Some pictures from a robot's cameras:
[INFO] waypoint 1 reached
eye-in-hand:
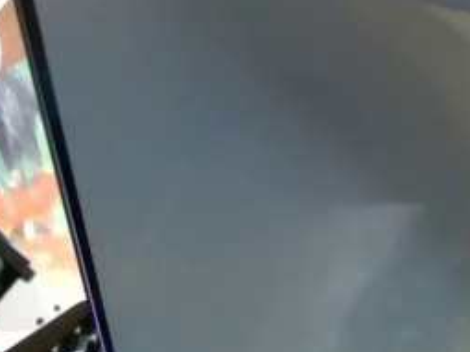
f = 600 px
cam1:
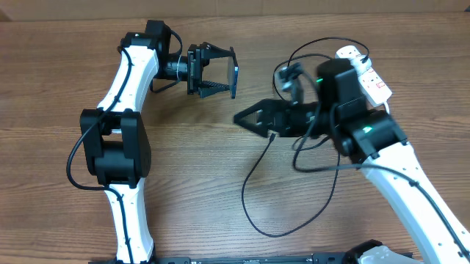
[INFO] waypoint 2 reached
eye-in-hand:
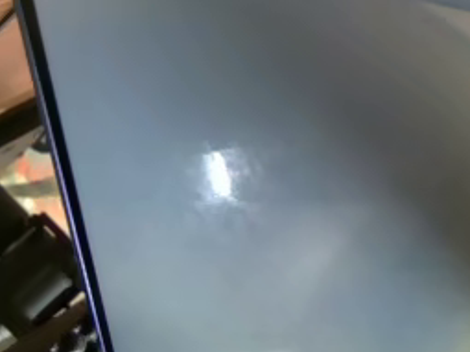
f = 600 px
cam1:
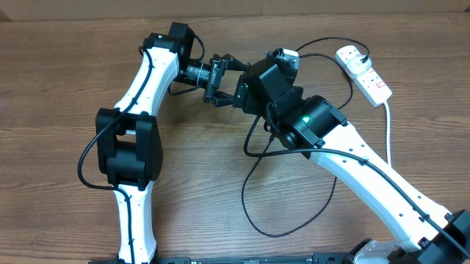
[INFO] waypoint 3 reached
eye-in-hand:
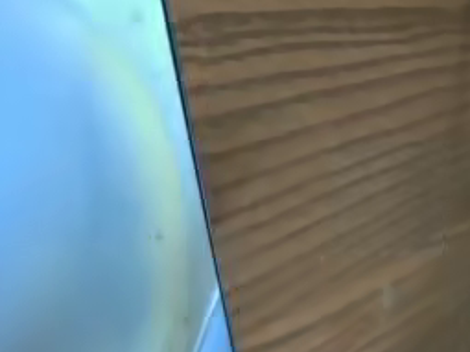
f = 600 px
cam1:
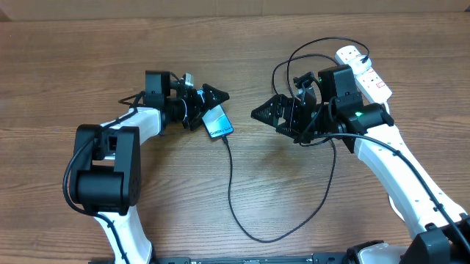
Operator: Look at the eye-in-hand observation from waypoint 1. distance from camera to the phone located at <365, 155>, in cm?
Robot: About 7.1 cm.
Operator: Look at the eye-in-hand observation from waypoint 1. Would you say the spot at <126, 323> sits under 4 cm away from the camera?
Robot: No
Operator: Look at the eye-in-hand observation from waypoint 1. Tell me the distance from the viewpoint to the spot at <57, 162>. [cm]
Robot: The spot at <57, 162> sits about 7.8 cm away.
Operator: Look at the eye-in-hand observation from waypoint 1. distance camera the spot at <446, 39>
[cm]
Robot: The camera is 6.1 cm from the spot at <446, 39>.
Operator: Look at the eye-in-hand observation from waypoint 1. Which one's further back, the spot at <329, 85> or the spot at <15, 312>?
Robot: Probably the spot at <15, 312>.
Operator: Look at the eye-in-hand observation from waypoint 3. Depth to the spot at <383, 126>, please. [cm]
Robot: Close to 19.2 cm.
